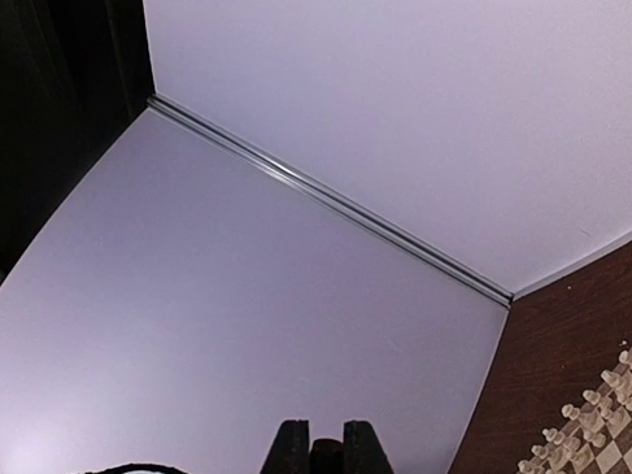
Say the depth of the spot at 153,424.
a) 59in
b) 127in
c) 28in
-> c) 28in
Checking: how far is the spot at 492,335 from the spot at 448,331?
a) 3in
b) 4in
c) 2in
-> b) 4in
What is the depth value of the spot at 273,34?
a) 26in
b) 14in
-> a) 26in
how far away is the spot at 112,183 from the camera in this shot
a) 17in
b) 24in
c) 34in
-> c) 34in
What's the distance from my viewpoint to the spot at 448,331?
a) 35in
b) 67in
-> a) 35in
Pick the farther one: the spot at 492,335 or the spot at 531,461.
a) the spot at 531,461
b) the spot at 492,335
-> b) the spot at 492,335
